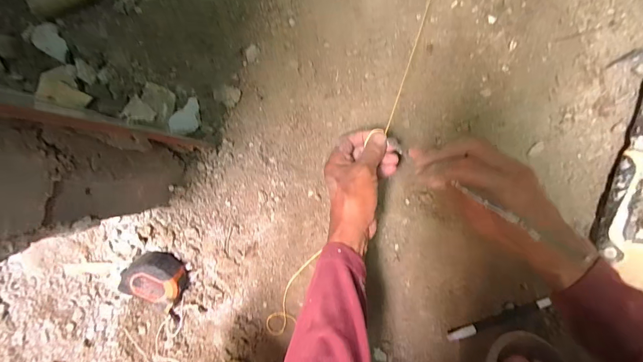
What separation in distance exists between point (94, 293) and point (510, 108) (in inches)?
29.64

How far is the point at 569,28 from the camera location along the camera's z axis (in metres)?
0.45

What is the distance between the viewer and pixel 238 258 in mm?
501

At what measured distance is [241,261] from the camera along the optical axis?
0.50 metres

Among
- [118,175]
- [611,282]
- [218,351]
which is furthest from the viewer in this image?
[218,351]

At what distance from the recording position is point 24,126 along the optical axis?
25.6 cm

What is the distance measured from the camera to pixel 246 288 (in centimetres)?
50.4

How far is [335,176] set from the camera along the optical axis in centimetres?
38.6

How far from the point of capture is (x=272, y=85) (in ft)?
1.73

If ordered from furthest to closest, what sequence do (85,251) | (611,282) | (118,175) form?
(85,251) > (118,175) > (611,282)

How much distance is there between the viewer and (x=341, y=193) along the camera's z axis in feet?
1.22

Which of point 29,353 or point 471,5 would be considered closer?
point 471,5

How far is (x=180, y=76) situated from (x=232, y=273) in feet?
1.08

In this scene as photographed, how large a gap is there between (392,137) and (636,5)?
0.37 meters

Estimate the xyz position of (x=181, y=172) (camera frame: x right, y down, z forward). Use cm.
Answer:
(-20.6, -1.3, 48.7)

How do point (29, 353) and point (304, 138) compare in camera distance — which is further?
point (29, 353)

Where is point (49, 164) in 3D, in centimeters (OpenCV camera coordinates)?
(-23.3, -1.5, 28.4)

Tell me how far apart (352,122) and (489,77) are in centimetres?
20.3

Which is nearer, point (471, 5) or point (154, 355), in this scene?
point (471, 5)

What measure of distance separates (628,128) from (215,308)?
639mm

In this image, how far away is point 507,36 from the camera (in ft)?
1.52

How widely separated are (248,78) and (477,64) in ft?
1.14

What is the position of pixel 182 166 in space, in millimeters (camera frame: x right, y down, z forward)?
(-206, -22, 489)
